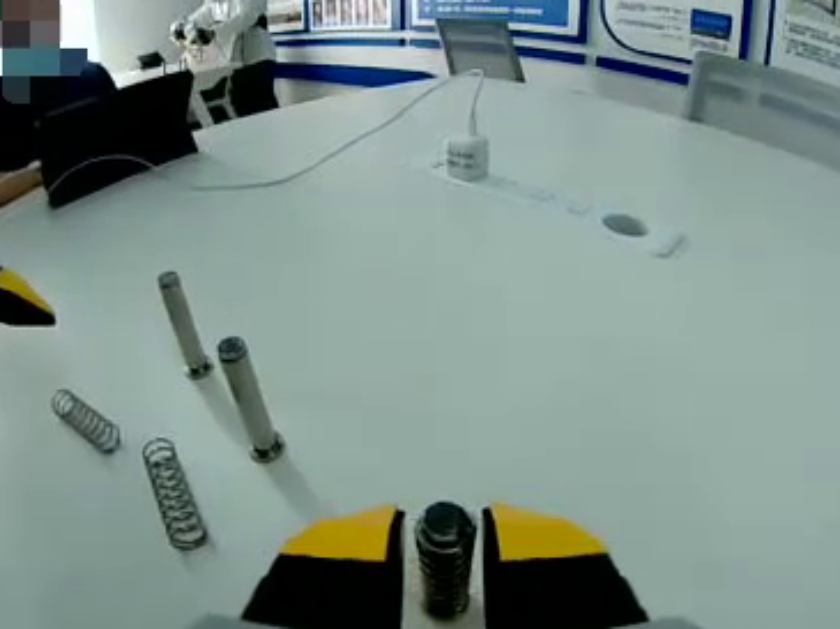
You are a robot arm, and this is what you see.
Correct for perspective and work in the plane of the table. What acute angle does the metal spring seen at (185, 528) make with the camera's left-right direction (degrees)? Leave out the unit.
55
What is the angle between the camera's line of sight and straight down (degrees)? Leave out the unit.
54
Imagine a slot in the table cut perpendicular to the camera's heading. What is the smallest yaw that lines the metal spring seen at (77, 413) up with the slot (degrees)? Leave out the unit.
23
